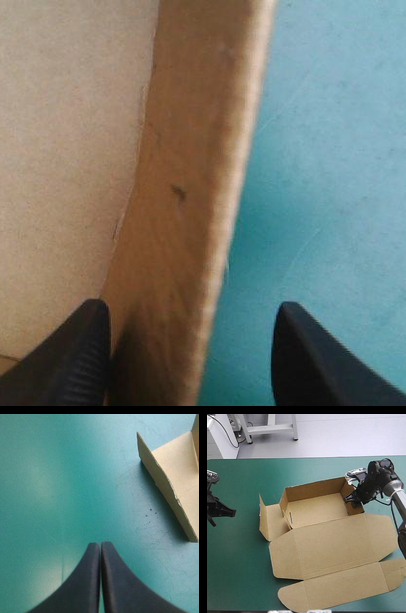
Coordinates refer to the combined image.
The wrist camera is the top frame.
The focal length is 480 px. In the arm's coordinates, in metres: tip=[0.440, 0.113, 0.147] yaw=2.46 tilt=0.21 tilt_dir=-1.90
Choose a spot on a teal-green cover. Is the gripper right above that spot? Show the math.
Teal-green cover: at (381, 193)
Where the gripper would land: (191, 335)
Offset right in the picture: about 0.062 m
Offset up in the picture: about 0.031 m
Picture right, in the arm's axes = (cos(yaw), sin(yaw)) = (cos(2.46), sin(2.46)) = (-0.777, 0.630)
Picture up, in the arm's axes = (-sin(yaw), cos(yaw)) = (-0.630, -0.777)
Move = offset right * picture right + offset up * picture up = 0.062 * (-0.777, 0.630) + 0.031 * (-0.630, -0.777) = (-0.068, 0.015) m
Goal = tip + move = (0.440, 0.113) + (-0.068, 0.015) = (0.372, 0.128) m
Length of the move = sqrt((-0.068)^2 + 0.015^2) = 0.070 m
Lined up (within 0.02 m)? 0.070 >= 0.02, so no
